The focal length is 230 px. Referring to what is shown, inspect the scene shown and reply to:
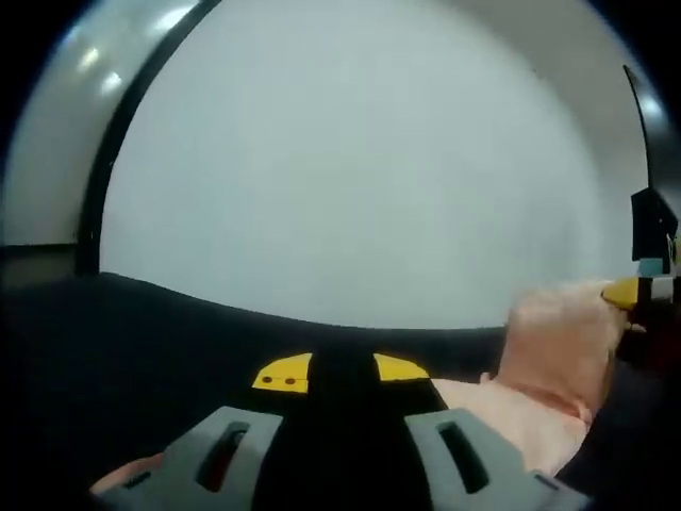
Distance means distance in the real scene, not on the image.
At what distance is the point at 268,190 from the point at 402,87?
0.439 m

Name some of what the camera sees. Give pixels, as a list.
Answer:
- dark stand (651, 224)
- black table (128, 341)
- pale peach towel (554, 352)

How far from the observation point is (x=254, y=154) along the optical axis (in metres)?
0.396

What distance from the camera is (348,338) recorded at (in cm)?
38.1

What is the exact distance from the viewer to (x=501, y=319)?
589 mm

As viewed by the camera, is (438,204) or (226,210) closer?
(226,210)

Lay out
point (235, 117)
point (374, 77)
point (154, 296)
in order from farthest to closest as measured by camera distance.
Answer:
point (374, 77)
point (235, 117)
point (154, 296)

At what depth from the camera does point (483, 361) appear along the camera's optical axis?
314mm

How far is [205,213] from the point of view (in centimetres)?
38.0

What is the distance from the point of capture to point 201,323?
0.288 m

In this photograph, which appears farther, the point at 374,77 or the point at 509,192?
the point at 509,192

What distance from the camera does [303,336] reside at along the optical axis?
35.0cm

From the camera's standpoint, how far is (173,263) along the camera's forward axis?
36.8 cm

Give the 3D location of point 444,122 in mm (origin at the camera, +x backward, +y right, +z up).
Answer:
(-491, 269, 360)

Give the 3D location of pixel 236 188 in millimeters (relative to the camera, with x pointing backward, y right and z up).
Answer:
(-393, -212, 132)

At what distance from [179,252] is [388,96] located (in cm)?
60.0

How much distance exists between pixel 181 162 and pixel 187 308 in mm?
300

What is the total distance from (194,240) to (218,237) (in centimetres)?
5.6
